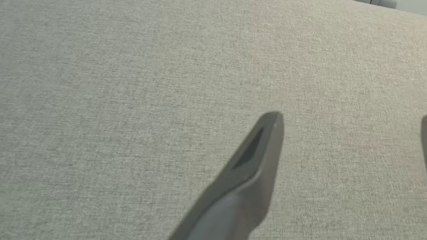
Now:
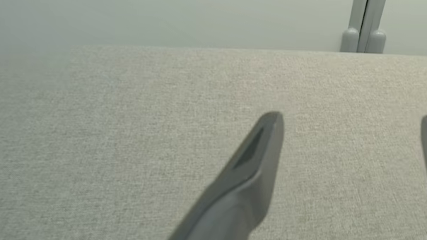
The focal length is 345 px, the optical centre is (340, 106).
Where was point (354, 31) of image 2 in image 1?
out of view
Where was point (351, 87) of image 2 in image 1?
[360, 25]
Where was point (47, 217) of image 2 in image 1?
[96, 74]
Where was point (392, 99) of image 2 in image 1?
[395, 40]
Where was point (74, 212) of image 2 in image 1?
[119, 74]
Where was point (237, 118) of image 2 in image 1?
[259, 30]
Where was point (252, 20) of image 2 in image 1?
out of view
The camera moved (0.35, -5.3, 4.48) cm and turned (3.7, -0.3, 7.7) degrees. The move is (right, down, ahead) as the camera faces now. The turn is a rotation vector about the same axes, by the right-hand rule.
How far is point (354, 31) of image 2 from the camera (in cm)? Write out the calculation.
Match in image 1: out of view, so can't triangulate
Depth by eye ≈ 80.8 cm
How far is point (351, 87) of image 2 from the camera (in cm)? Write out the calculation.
Match in image 1: (360, 25)
Lens distortion: small
With the camera's turn undone = (360, 25) rotated by (-3.7, 0.3, -7.7) degrees = (352, 46)
Shift in y = 46 − 87 = -41 px
Pixels from centre = 46 − 106 = -60 px
Depth = (focal length × move down − pixels from centre × move ahead) / shift = (345 × (-5.3) − (-60) × 4.48) / (-41) = (-1828.5 − (-268.8)) / (-41) = -1559.7 / (-41) = 38.0 cm
